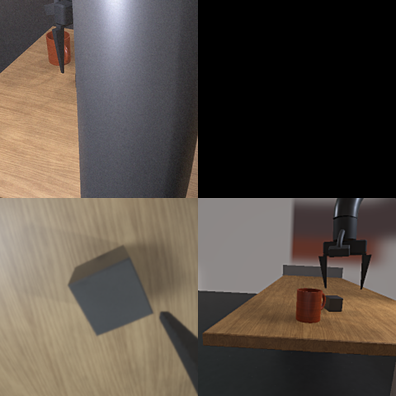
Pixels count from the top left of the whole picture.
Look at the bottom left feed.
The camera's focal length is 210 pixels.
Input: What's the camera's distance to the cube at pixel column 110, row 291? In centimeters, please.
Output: 14.2
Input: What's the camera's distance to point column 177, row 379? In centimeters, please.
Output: 23.9
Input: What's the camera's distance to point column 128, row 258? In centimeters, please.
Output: 13.3
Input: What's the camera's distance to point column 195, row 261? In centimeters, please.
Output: 17.8
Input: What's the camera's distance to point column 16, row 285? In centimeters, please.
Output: 19.1
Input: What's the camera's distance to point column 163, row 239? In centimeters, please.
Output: 17.1
